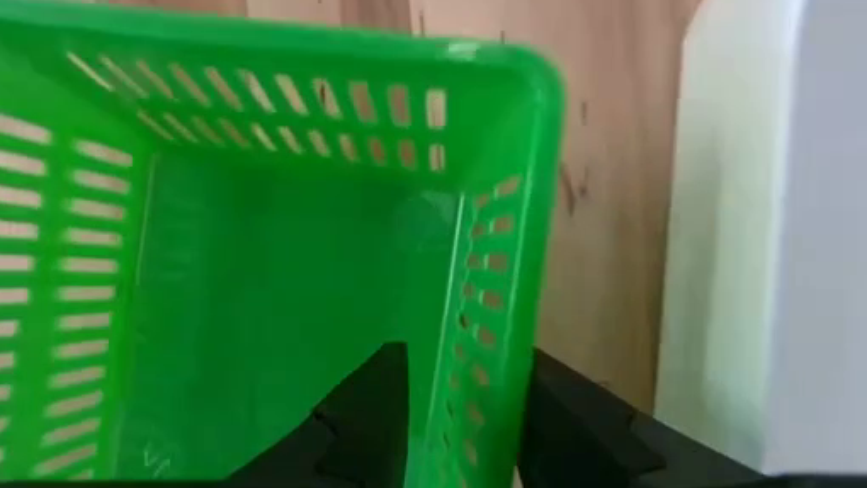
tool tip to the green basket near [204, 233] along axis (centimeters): 5
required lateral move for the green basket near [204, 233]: left
